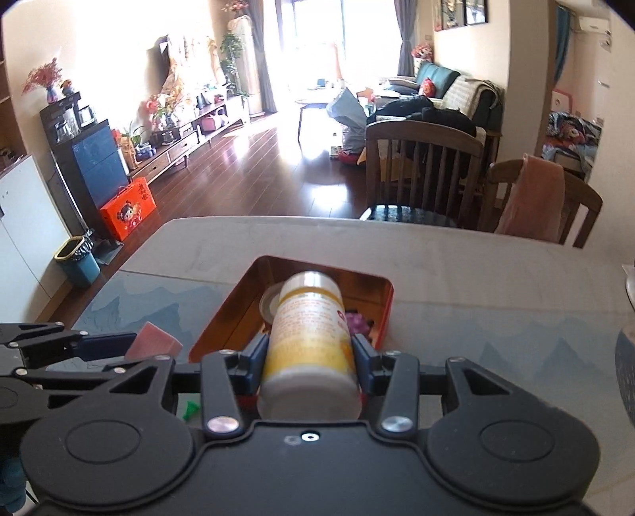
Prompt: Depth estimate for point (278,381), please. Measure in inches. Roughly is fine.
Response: Approx. 4 inches

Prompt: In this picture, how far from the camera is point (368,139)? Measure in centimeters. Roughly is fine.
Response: Approx. 101 centimeters

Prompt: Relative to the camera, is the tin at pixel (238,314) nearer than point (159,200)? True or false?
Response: True

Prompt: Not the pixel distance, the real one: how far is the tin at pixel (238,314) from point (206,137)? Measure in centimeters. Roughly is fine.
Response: Approx. 336 centimeters

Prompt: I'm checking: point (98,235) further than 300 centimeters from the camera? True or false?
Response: False

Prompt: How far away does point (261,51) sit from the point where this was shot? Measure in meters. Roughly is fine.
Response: Approx. 3.47 meters

